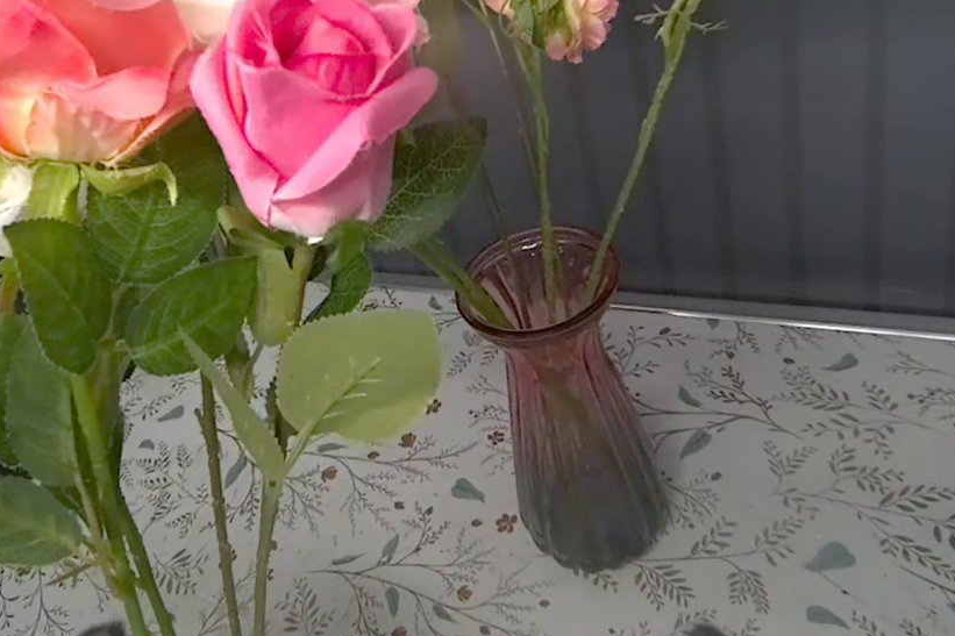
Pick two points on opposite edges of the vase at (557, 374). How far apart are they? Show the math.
True span ~ 22.4 cm
Edge pixels: (527, 232), (598, 570)
Apparent span = sqrt((598 - 527)**2 + (570 - 232)**2) = 345 px
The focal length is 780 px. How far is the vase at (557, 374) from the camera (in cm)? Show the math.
Distance = focal length * true span / apparent span = 780 * 22.4 / 345 = 50.6 cm
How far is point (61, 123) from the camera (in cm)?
19.4
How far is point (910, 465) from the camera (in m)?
0.534
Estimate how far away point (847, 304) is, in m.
0.685
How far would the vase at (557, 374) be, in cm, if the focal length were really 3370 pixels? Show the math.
Distance = focal length * true span / apparent span = 3370 * 22.4 / 345 = 218.8 cm
